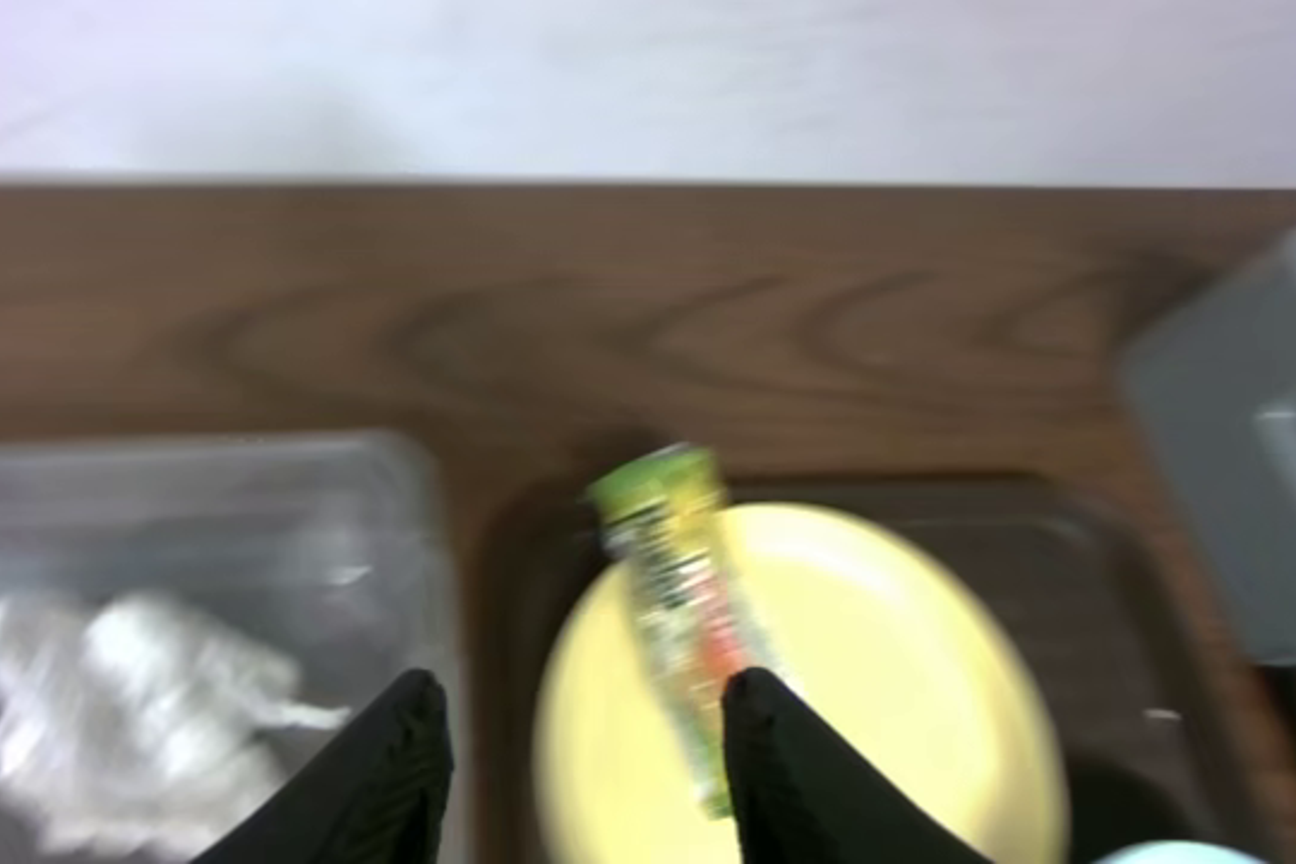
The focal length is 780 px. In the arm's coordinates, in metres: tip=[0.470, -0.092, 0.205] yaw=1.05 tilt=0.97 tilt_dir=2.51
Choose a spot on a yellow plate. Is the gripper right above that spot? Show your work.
Yellow plate: at (891, 644)
Where the gripper would land: (484, 809)
Error right in the image ≈ 0.158 m
Error up in the image ≈ 0.062 m
Image right, in the arm's axes = (cos(yaw), sin(yaw)) = (cos(1.05), sin(1.05)) = (0.498, 0.867)
Image up, in the arm's axes = (-sin(yaw), cos(yaw)) = (-0.867, 0.498)
Move = error right × image right + error up × image up = 0.158 × (0.498, 0.867) + 0.062 × (-0.867, 0.498) = (0.025, 0.168) m
Target = tip + move = (0.470, -0.092) + (0.025, 0.168) = (0.495, 0.076) m
Length of the move = √(0.025² + 0.168²) = 0.170 m
Lined up (within 0.02 m)? 0.170 ≥ 0.02, so no
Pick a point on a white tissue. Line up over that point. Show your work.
White tissue: at (133, 687)
Where the gripper would land: (484, 809)
Error right in the image ≈ -0.117 m
Error up in the image ≈ 0.032 m
Image right, in the arm's axes = (cos(yaw), sin(yaw)) = (cos(1.05), sin(1.05)) = (0.498, 0.867)
Image up, in the arm's axes = (-sin(yaw), cos(yaw)) = (-0.867, 0.498)
Move = error right × image right + error up × image up = -0.117 × (0.498, 0.867) + 0.032 × (-0.867, 0.498) = (-0.086, -0.086) m
Target = tip + move = (0.470, -0.092) + (-0.086, -0.086) = (0.384, -0.178) m
Length of the move = √((-0.086)² + (-0.086)²) = 0.122 m
Already lined up (within 0.02 m)? 0.122 ≥ 0.02, so no
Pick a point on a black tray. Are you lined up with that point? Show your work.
Black tray: at (1045, 555)
Where the gripper would land: (484, 809)
Error right in the image ≈ 0.247 m
Error up in the image ≈ 0.108 m
Image right, in the arm's axes = (cos(yaw), sin(yaw)) = (cos(1.05), sin(1.05)) = (0.498, 0.867)
Image up, in the arm's axes = (-sin(yaw), cos(yaw)) = (-0.867, 0.498)
Move = error right × image right + error up × image up = 0.247 × (0.498, 0.867) + 0.108 × (-0.867, 0.498) = (0.029, 0.268) m
Target = tip + move = (0.470, -0.092) + (0.029, 0.268) = (0.499, 0.176) m
Length of the move = √(0.029² + 0.268²) = 0.270 m
Lined up (within 0.02 m)? 0.270 ≥ 0.02, so no
